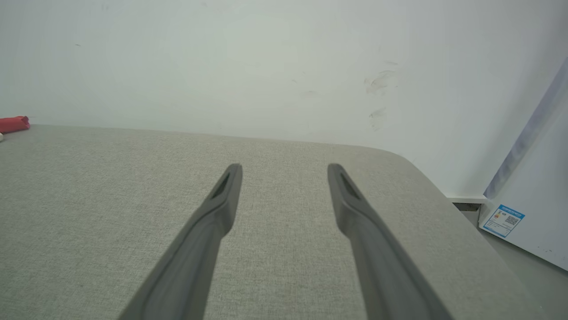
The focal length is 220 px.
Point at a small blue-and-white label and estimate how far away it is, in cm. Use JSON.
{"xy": [503, 221], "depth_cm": 65.7}
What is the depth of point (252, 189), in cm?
30.8
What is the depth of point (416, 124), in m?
0.668
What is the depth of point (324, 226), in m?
0.264
